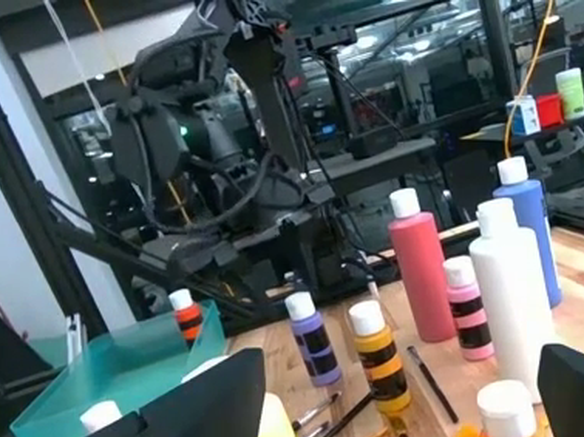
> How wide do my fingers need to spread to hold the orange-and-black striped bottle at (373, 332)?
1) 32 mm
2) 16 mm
1
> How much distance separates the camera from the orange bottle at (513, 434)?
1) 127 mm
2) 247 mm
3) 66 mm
2
